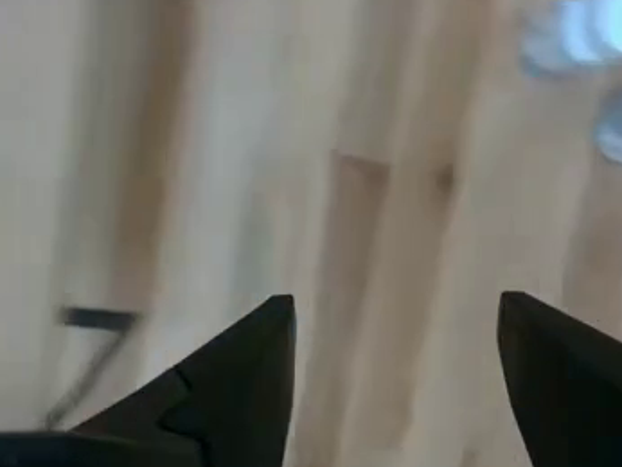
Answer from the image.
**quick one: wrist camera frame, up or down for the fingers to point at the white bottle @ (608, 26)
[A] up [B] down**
[A] up

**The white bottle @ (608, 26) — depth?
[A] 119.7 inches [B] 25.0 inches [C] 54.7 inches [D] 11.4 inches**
[D] 11.4 inches

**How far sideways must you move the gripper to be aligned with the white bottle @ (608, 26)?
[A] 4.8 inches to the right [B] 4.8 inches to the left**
[A] 4.8 inches to the right

